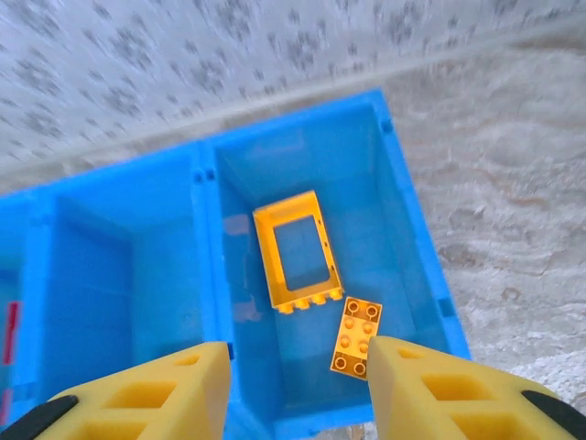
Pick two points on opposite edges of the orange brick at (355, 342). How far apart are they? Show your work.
Physical size ≈ 6.3 cm
Edges: (348, 375), (365, 301)
Size in pixels = √((365 - 348)² + (375 - 301)²) = 76 px
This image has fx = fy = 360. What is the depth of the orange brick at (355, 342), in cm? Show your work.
Depth = focal length × physical size / size in pixels = 360 × 6.3 / 76 = 29.8 cm
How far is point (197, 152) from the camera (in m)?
0.293
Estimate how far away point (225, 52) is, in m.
0.399
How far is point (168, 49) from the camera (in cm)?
38.3
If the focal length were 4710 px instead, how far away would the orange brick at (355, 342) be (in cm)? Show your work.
Depth = focal length × physical size / size in pixels = 4710 × 6.3 / 76 = 390.4 cm
